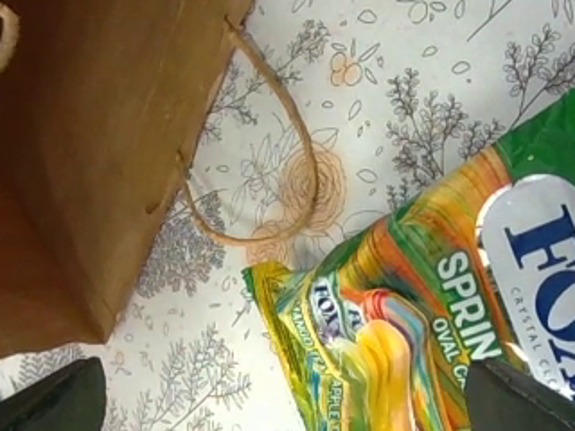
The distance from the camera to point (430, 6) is 0.269m.
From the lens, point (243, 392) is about 0.346m away.
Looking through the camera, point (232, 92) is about 0.346m away.
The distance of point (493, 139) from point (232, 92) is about 0.140m.
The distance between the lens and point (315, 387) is 0.285m.
